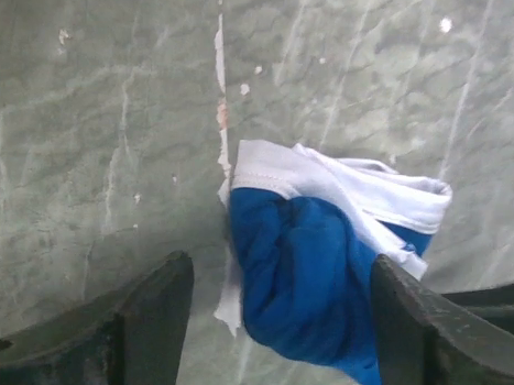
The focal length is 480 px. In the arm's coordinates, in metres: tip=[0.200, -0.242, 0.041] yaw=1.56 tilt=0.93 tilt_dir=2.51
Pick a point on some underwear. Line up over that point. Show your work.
Underwear: at (314, 267)
Going straight down, the gripper lands at: (279, 259)
Gap right in the image ≈ 0.006 m
Gap up in the image ≈ -0.002 m
Image right, in the arm's axes = (cos(yaw), sin(yaw)) = (cos(1.56), sin(1.56)) = (0.011, 1.000)
Image up, in the arm's axes = (-sin(yaw), cos(yaw)) = (-1.000, 0.011)
Move = gap right × image right + gap up × image up = 0.006 × (0.011, 1.000) + (-0.002) × (-1.000, 0.011) = (0.002, 0.006) m
Goal = tip + move = (0.200, -0.242) + (0.002, 0.006) = (0.202, -0.236) m
Length of the move = √(0.002² + 0.006²) = 0.006 m
Already lined up (within 0.02 m)? 0.006 < 0.02, so yes
